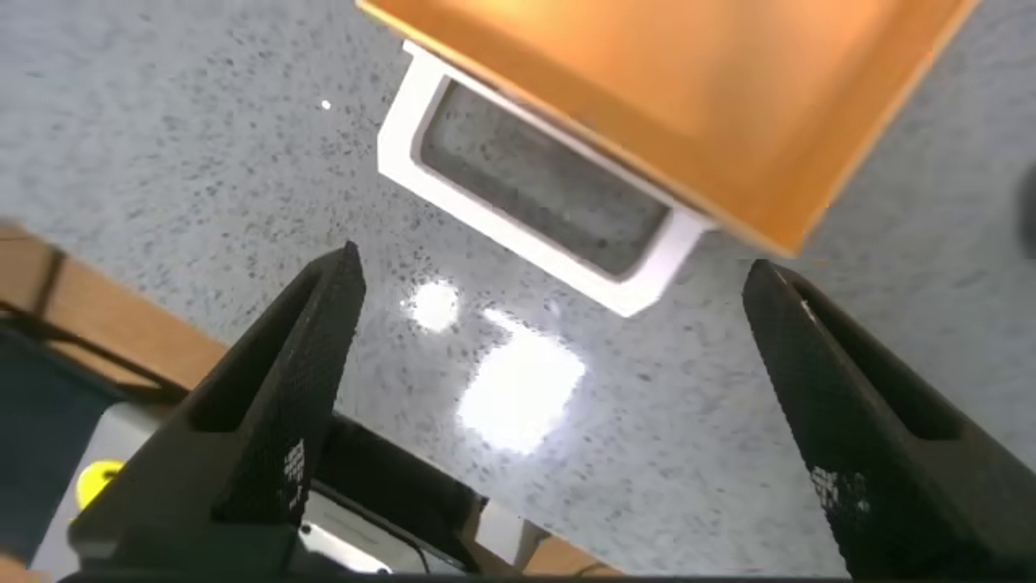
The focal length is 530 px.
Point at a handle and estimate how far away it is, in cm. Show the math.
Pixel: (627, 292)
Endpoints: (391, 103), (674, 272)
Apparent size = sqrt((674 - 391)**2 + (272 - 103)**2) = 330 px
Actual size ~ 14.6 cm
Depth = focal length * actual size / apparent size = 530 * 14.6 / 330 = 23.4 cm
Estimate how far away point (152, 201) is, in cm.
28.9
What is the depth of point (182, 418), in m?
0.080
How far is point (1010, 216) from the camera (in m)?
0.248
